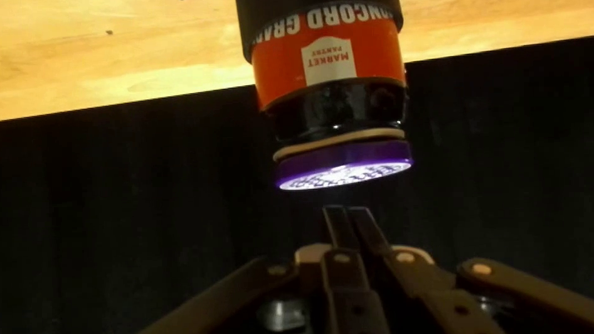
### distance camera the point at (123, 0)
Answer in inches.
11.3

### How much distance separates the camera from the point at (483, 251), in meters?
0.733

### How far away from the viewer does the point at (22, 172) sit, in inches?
27.5

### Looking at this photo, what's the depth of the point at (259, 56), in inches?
8.4

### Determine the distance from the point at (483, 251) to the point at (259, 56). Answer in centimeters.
63.1

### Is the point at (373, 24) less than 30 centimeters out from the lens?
yes

